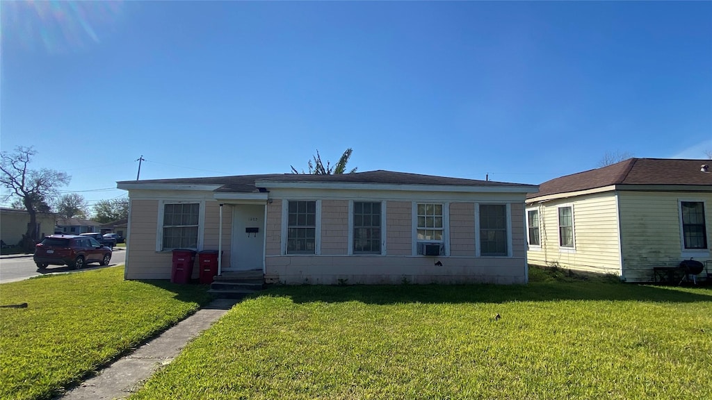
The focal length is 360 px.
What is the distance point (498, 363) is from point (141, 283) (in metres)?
9.27

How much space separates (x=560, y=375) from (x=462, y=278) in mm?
6176

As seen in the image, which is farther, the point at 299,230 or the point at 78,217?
the point at 78,217

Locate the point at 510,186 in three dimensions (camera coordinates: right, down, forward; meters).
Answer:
(4.33, -0.38, 10.05)

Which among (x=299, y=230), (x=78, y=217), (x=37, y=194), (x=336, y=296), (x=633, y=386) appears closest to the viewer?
(x=633, y=386)

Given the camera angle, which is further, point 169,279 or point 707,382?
point 169,279

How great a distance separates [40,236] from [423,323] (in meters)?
42.2

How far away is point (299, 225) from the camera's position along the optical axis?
9758 mm

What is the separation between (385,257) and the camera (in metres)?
9.80

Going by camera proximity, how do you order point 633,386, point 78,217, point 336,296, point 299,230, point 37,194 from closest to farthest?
point 633,386 < point 336,296 < point 299,230 < point 37,194 < point 78,217

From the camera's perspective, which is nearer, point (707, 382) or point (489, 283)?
point (707, 382)

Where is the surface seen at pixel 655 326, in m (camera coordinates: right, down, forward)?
(4.82, 2.03, 5.78)

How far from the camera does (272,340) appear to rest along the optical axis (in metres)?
4.95

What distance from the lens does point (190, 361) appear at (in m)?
4.25

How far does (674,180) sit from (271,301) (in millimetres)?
13239

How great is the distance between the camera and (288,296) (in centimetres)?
814

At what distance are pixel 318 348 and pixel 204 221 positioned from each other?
7316 millimetres

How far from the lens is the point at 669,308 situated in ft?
23.6

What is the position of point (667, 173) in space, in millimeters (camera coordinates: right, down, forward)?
(10771, -925, 12406)

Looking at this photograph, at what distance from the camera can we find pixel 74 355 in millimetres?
4387

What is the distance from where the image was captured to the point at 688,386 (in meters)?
3.61

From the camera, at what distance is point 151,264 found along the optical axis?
34.4 ft

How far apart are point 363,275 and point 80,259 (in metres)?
14.1
